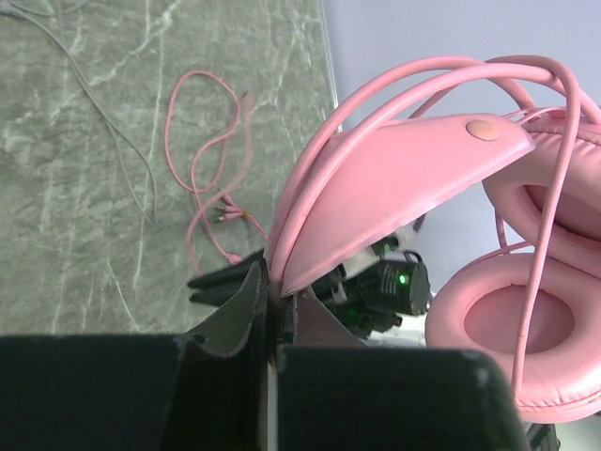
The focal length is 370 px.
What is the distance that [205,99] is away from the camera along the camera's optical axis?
0.530m

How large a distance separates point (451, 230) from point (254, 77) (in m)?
0.500

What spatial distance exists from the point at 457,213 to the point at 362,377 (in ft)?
2.615

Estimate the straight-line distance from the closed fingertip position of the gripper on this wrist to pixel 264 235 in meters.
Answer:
0.474

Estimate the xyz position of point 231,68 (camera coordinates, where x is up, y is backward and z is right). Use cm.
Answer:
(24.8, -56.8, -10.5)

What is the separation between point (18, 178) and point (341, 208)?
1.245ft

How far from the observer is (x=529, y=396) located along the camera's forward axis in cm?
17.2

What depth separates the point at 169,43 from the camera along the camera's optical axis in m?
0.486

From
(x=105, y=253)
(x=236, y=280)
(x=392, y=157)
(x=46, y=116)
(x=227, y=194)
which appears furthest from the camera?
(x=227, y=194)

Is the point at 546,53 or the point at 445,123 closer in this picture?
the point at 445,123

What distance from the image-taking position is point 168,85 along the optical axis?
0.485m

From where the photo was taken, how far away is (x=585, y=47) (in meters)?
0.568

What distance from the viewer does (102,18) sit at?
1.380 ft

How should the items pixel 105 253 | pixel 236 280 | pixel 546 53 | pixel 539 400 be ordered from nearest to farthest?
pixel 539 400, pixel 236 280, pixel 105 253, pixel 546 53

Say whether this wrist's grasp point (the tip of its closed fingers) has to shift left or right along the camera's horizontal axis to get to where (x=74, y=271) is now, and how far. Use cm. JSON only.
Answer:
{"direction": "left", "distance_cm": 23.8}

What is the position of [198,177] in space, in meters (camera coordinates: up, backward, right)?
(0.072, -0.520, -0.142)

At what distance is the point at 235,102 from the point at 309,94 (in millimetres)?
200

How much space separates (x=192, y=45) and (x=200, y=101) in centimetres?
7.8

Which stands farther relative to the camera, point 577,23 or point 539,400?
point 577,23

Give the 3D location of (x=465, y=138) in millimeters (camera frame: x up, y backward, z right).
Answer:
(31, -125, 57)

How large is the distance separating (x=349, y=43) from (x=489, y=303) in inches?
29.40

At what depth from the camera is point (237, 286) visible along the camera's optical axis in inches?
12.36

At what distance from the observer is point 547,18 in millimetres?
586

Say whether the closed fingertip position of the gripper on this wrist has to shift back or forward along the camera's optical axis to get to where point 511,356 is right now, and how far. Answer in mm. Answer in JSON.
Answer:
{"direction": "forward", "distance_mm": 34}

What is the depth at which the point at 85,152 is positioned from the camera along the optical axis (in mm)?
406

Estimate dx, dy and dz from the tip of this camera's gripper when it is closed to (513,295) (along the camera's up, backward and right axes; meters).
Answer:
(-0.020, -0.054, 0.125)
